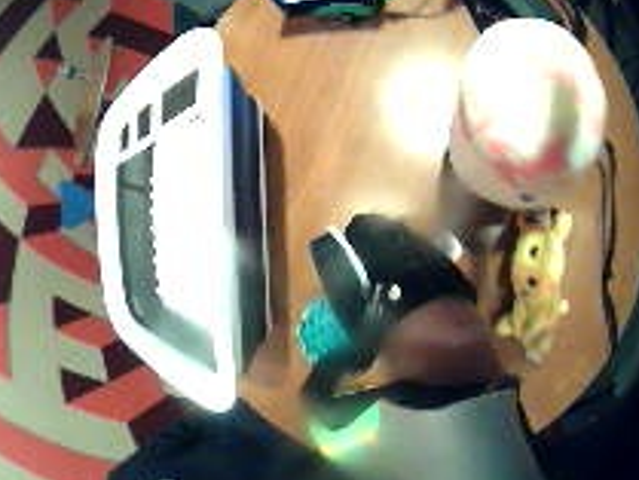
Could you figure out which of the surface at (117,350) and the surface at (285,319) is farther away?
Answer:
the surface at (117,350)
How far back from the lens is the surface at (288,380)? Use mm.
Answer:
Around 292 millimetres.
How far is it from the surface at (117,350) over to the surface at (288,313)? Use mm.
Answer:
I'd say 1609 millimetres.
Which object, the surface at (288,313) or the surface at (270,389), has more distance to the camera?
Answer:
The farther one is the surface at (270,389).
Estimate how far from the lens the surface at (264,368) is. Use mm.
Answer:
Roughly 306 millimetres.
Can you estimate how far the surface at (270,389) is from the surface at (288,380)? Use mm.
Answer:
Roughly 47 millimetres.
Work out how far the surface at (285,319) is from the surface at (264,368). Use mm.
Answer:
Estimated: 100 millimetres.
